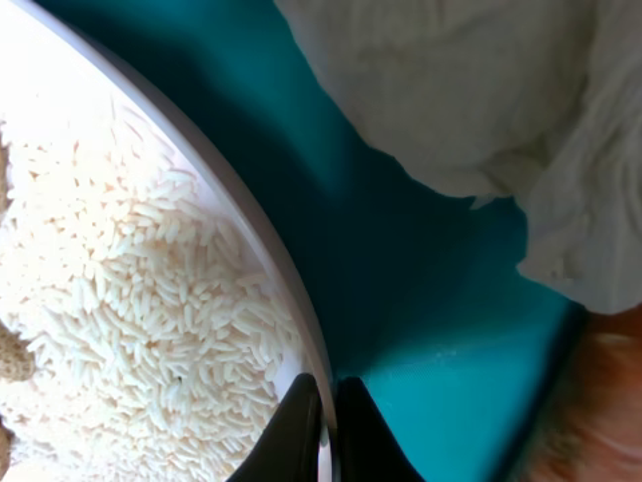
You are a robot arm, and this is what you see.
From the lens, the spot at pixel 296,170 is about 0.086 m away.
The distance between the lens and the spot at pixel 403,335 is 0.096 m.
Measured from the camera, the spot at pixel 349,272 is 0.092 m away.
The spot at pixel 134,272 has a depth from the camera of 0.101 m.
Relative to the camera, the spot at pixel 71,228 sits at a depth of 0.102 m.
